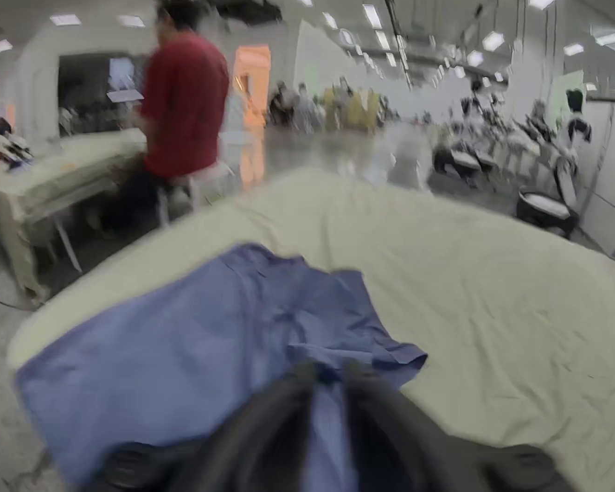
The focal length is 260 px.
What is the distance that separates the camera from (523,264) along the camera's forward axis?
0.534m

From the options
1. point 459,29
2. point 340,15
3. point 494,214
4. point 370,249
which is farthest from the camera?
point 340,15

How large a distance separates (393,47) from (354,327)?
8.573 meters

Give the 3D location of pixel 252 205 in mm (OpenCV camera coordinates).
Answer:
(-157, -113, 730)

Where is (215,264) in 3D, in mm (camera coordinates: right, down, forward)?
(-161, 32, 447)

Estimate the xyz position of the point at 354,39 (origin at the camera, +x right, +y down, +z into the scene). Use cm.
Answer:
(125.8, -606.5, 609.9)

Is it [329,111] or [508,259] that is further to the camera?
[329,111]

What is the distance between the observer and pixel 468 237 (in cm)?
64.1

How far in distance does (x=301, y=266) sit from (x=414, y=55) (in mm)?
8451

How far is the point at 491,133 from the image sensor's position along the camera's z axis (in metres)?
3.749

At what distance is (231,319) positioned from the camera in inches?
13.71

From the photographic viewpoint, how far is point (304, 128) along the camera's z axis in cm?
623.6

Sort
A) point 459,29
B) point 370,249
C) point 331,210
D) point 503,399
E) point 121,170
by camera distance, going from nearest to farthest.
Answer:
point 503,399 → point 370,249 → point 331,210 → point 121,170 → point 459,29

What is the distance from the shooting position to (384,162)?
3.855m

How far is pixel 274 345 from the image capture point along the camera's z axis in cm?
31.4

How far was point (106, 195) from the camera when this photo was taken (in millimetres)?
1190

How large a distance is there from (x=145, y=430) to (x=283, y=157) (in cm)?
380.1

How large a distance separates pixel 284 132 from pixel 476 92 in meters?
4.212

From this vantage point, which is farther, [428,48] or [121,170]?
[428,48]

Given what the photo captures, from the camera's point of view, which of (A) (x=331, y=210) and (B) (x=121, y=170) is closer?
(A) (x=331, y=210)

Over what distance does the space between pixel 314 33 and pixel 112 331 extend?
8.073m

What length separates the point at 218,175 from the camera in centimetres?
112.6

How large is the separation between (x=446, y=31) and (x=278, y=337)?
8796mm
